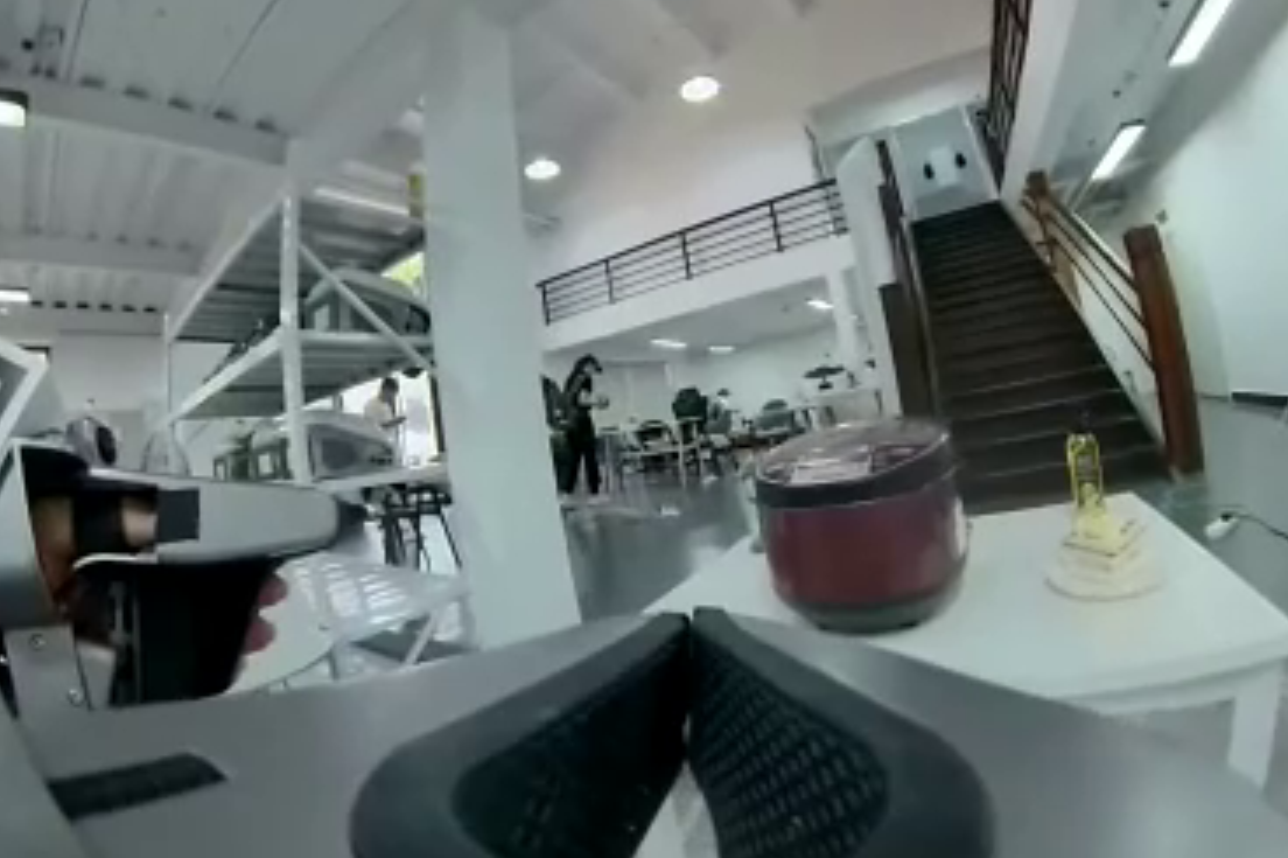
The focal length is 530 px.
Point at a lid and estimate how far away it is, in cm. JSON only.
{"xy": [866, 460], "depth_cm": 56.8}
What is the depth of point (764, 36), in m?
7.341
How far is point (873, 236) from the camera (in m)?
3.243
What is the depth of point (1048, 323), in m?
3.620
